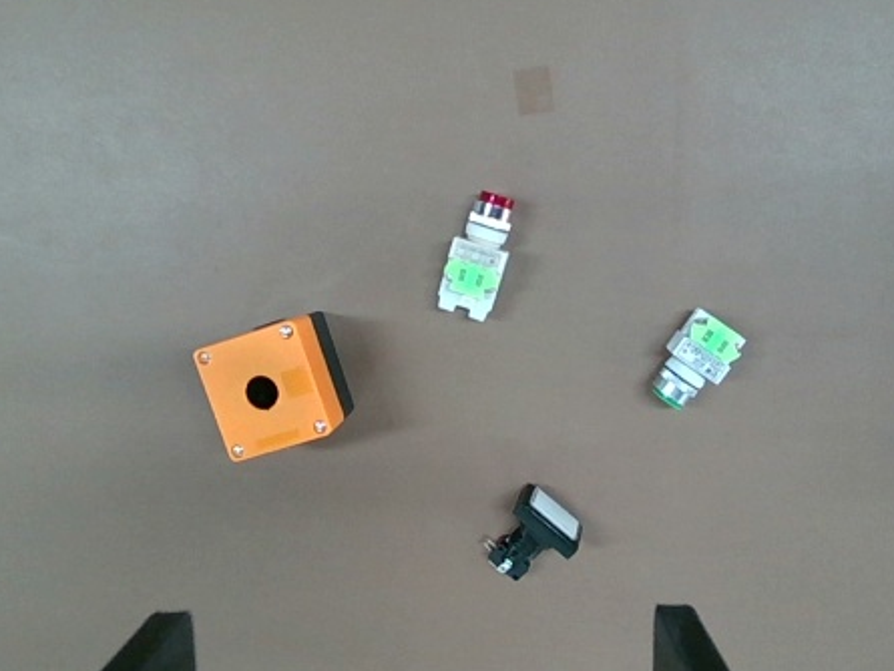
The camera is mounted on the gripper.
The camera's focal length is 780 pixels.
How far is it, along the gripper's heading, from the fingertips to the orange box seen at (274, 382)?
Close to 334 mm.
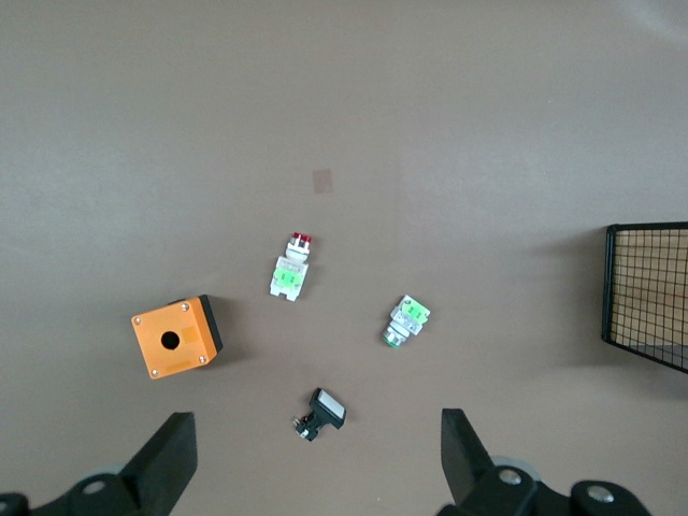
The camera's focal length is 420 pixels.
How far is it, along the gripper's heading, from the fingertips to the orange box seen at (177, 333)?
Close to 306 mm.
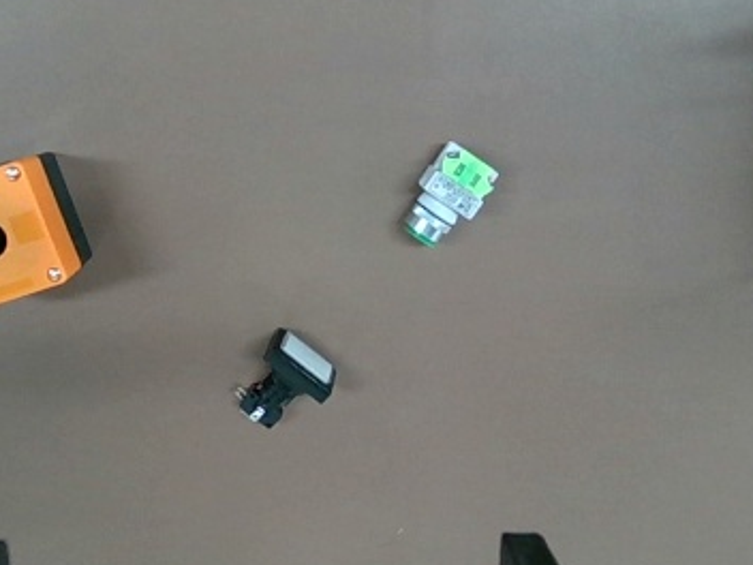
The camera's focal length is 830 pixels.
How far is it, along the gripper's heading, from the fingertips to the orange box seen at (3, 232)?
Close to 330 mm.
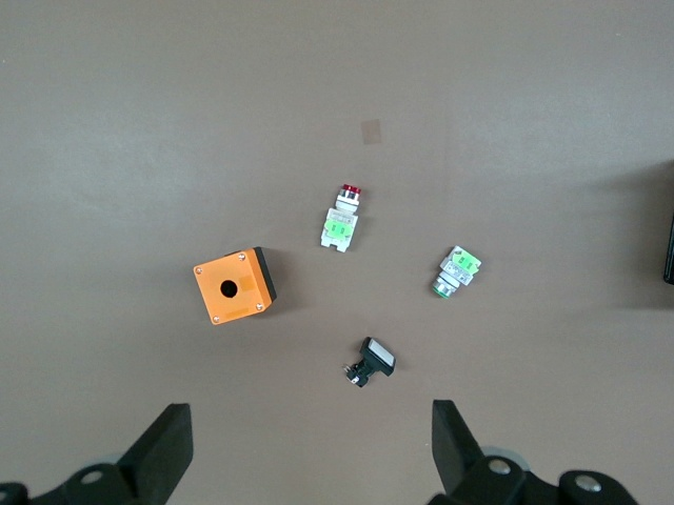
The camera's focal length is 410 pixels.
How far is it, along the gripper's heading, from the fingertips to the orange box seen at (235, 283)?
Close to 327 mm.
